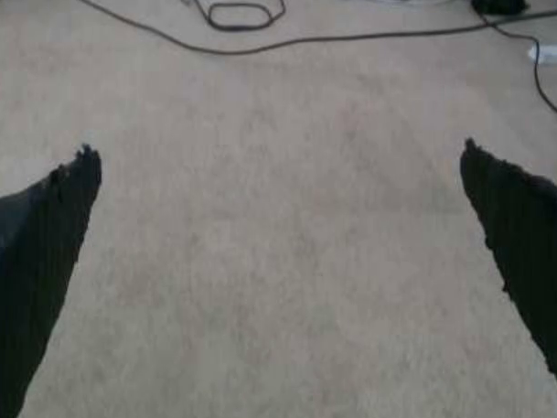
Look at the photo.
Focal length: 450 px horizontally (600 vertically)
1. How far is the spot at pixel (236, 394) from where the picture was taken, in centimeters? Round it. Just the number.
53
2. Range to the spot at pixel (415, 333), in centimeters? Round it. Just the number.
61
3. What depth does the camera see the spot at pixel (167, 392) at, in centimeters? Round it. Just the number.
52
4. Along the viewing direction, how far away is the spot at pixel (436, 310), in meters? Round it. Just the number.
0.64
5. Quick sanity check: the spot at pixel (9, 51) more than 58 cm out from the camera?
yes
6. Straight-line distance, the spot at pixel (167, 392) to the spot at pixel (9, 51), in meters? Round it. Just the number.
0.88
